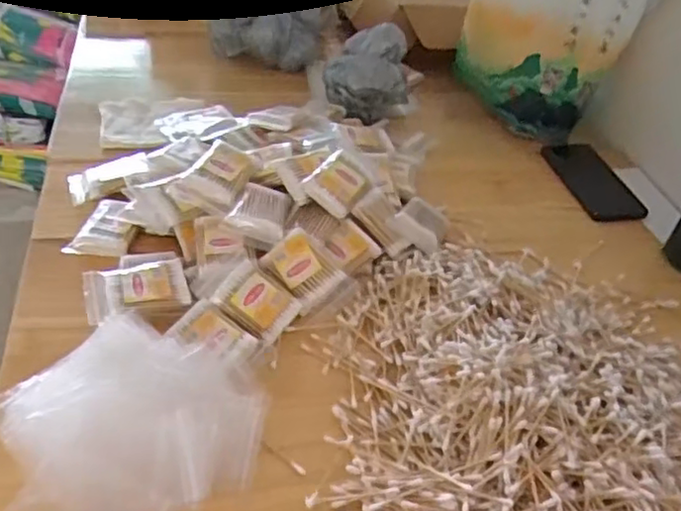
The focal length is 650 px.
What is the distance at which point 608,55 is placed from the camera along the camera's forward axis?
826 millimetres

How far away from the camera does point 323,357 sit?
589mm

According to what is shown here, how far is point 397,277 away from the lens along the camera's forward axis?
2.110 feet

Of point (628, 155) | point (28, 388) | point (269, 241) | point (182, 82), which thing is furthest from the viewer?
point (182, 82)

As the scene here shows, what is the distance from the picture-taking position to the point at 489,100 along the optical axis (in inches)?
35.86

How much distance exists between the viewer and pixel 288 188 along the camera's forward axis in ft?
2.194

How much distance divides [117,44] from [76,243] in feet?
1.803

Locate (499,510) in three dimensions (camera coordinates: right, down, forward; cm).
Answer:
(11.4, 18.4, 46.9)

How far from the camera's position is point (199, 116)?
0.827 m

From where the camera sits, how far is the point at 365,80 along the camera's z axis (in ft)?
2.779

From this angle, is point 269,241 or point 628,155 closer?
point 269,241

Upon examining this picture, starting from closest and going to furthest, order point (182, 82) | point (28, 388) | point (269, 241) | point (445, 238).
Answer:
point (28, 388) < point (269, 241) < point (445, 238) < point (182, 82)

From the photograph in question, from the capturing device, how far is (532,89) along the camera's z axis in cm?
85.2

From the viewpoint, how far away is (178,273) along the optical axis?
2.009ft

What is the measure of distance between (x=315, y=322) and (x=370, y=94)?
1.261 ft

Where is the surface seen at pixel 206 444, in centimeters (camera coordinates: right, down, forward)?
(-10.2, 14.3, 49.5)

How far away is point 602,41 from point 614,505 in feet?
1.924

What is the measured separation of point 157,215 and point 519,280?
1.173ft

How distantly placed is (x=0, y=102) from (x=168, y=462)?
131.5 cm

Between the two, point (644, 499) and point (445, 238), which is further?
point (445, 238)

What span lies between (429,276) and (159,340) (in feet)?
0.838

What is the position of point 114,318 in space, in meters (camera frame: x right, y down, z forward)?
(-0.190, 0.053, 0.547)
